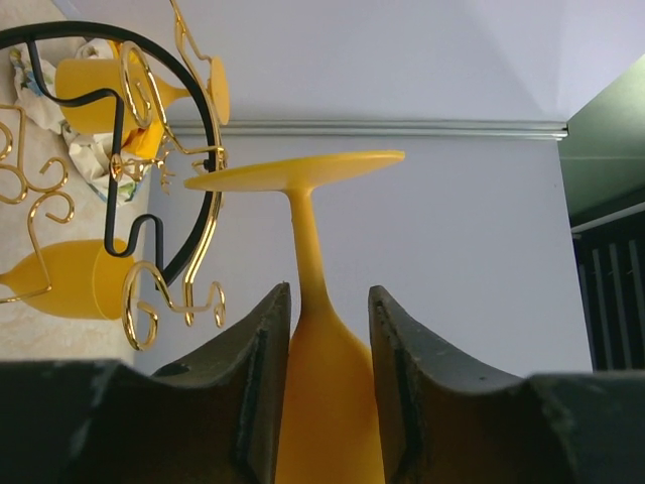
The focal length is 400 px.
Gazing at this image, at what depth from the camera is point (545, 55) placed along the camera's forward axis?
0.68 metres

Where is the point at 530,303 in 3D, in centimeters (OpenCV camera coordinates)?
(43.8, 13.0, 84.4)

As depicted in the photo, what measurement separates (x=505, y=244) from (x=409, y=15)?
1.706 ft

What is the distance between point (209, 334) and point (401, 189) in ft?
1.74

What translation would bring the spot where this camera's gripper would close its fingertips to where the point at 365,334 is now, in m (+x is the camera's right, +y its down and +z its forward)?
(0.078, 0.173, 0.678)

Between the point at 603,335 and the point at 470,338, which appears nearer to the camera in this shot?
the point at 470,338

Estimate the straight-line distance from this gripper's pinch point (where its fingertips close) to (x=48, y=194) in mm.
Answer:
333

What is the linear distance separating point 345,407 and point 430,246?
30.67 inches

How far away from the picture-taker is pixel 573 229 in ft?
7.96

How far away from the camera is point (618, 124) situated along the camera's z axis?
1.27m

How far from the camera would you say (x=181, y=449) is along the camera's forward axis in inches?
2.04

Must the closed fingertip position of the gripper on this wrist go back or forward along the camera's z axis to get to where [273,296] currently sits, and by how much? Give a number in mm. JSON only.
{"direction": "back", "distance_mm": 20}

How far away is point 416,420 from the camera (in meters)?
0.07

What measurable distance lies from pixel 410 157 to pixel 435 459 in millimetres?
899

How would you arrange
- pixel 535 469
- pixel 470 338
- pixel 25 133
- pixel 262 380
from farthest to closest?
pixel 470 338
pixel 25 133
pixel 262 380
pixel 535 469

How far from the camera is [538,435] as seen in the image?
3.4 centimetres

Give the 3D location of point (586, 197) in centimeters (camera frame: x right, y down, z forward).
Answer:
(130.2, -22.9, 196.3)

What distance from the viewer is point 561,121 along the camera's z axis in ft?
2.94

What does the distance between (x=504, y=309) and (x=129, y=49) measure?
83.3 centimetres

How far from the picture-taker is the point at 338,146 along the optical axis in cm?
92.1

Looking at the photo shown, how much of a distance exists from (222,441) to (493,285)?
878mm

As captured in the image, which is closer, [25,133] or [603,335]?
[25,133]

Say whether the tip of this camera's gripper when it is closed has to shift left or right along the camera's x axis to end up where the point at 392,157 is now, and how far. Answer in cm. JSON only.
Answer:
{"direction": "right", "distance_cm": 2.0}

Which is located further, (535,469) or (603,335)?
(603,335)

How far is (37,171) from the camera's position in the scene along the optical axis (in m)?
0.51

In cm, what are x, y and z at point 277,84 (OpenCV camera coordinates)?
(-10.0, -31.6, 78.3)

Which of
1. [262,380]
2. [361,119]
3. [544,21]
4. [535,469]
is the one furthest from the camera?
[361,119]
